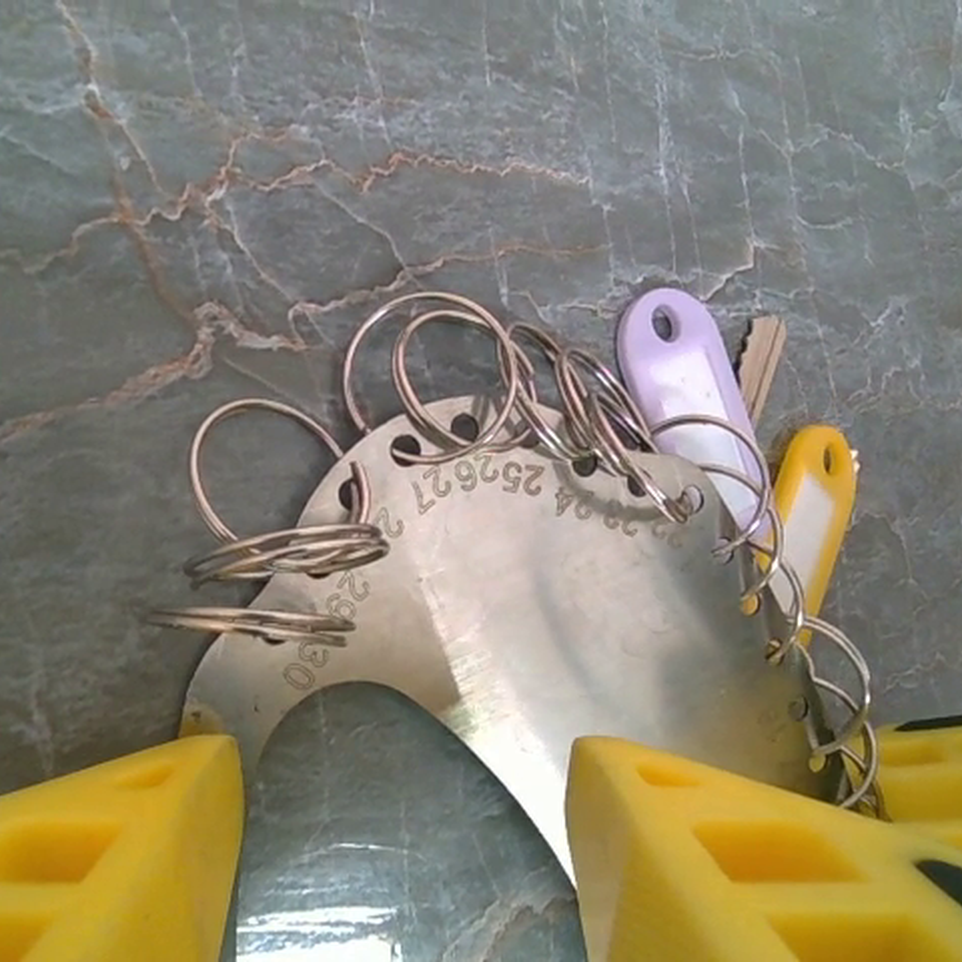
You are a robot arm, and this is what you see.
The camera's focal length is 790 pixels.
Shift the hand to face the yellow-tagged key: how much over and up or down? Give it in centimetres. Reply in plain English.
Adjust 7.7 centimetres to the right and 0.6 centimetres up.

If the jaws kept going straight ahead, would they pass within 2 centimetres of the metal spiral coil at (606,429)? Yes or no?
No.

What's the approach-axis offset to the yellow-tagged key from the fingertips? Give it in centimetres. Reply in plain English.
It's 6.4 centimetres.

